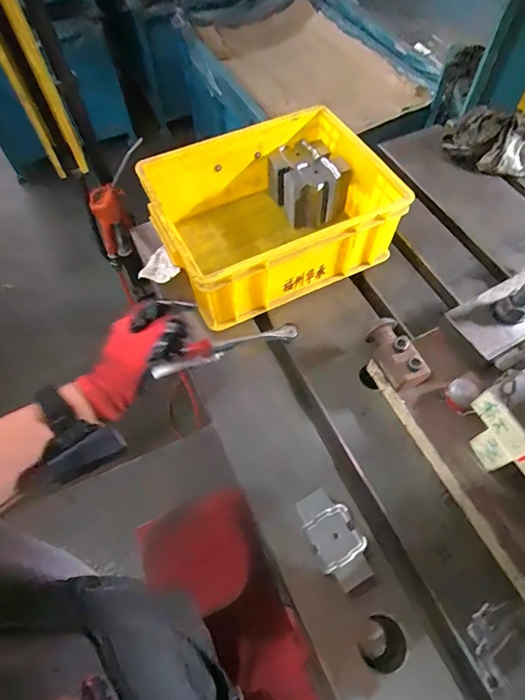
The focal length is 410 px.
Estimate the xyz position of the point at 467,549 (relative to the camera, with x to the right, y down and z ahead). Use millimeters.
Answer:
(229, 224, 457)

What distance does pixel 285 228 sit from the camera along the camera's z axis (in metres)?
0.725

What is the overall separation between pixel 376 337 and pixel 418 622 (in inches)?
12.83

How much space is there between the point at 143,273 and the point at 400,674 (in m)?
0.624

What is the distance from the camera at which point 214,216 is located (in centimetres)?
75.8

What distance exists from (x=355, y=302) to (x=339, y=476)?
0.278m

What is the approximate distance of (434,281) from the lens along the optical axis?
0.678 metres

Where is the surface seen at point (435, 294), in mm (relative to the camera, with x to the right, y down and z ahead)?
(280, -90, 659)

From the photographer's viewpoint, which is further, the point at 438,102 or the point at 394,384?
the point at 438,102

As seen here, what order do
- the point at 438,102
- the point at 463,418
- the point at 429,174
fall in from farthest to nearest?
the point at 438,102 > the point at 429,174 > the point at 463,418

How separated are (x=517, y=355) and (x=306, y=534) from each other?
36.9cm

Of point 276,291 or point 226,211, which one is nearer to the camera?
point 276,291

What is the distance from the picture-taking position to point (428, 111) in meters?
1.793

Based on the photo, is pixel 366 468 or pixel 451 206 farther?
pixel 451 206

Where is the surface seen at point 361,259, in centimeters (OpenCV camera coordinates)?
(16.0, -14.5, 65.7)

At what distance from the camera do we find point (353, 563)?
46.1 centimetres

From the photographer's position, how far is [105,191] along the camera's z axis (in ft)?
2.417

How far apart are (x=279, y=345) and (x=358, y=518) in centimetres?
25.1

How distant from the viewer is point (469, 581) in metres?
0.438

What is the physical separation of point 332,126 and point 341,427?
53.4 cm

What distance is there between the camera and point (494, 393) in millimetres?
426

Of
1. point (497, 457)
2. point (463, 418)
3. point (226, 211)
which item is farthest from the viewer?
point (226, 211)

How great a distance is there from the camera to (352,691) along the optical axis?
41.7cm
